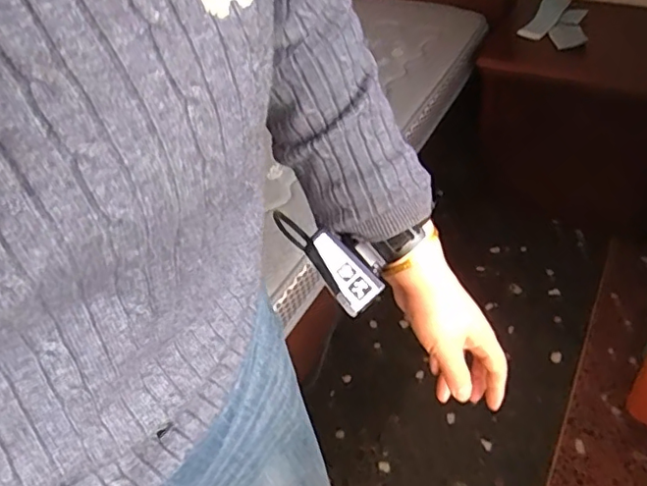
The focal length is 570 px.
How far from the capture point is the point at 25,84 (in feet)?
0.516

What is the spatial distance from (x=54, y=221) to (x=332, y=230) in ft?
0.954

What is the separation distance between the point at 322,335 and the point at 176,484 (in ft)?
1.399

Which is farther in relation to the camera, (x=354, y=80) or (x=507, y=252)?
(x=507, y=252)

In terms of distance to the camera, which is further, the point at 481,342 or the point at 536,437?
the point at 536,437

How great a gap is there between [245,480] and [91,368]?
0.318m

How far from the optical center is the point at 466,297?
0.460 meters

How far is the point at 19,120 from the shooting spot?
158 millimetres

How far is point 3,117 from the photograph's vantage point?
157 mm

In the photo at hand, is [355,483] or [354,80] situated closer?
[354,80]

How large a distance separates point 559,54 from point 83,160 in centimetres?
133.1

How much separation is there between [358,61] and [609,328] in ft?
3.573

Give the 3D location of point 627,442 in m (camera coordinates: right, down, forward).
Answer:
(0.591, 0.387, 1.075)

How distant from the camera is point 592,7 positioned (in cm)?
135.1

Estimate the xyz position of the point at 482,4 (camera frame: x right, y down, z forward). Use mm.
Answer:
(397, -595, 1379)

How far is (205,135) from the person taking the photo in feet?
0.627

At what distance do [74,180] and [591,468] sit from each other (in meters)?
1.154

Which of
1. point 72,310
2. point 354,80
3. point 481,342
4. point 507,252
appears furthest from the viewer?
point 507,252

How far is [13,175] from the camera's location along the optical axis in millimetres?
160

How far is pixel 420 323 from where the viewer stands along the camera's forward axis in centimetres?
44.5

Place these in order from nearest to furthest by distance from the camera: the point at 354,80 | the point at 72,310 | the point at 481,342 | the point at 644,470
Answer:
1. the point at 72,310
2. the point at 354,80
3. the point at 481,342
4. the point at 644,470

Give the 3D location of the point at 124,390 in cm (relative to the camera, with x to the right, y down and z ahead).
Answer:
(-8.4, 6.3, 25.4)

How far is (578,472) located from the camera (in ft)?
3.491
